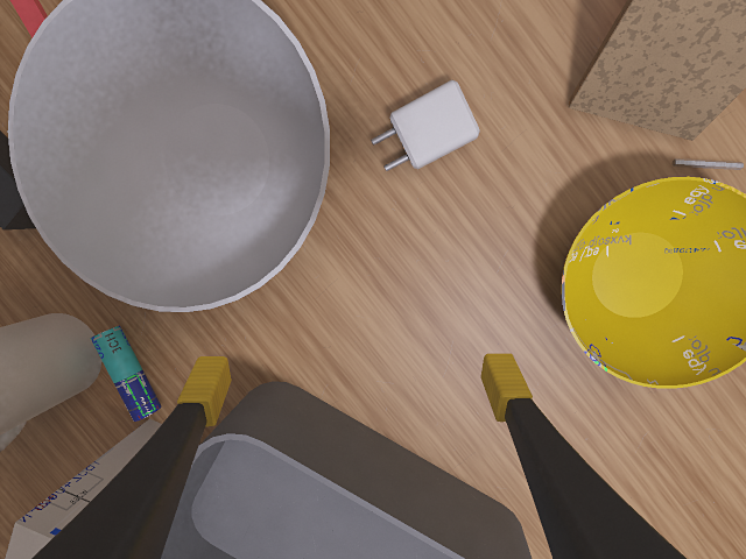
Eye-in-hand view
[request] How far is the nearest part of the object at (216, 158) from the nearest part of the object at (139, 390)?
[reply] ~7 cm.
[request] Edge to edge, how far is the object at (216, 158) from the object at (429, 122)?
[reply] ~4 cm.
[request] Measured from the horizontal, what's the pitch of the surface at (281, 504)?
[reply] ~0 deg.
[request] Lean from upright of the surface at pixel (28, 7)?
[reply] ~89 deg.
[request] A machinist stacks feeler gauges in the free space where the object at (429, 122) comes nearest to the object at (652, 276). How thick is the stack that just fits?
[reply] ~8 cm.
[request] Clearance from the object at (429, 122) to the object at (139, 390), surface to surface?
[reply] ~23 cm.
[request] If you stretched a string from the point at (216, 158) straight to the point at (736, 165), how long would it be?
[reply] ~34 cm.
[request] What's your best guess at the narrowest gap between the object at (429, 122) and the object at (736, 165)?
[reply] ~13 cm.
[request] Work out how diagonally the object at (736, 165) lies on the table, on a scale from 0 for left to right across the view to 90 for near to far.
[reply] ~4 deg.
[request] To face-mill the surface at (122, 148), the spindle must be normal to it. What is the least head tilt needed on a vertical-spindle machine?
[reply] ~40 deg.
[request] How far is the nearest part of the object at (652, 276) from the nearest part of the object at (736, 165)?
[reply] ~3 cm.
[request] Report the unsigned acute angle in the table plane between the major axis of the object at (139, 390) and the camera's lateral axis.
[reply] ~66 deg.
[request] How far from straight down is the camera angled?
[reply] ~10 deg.
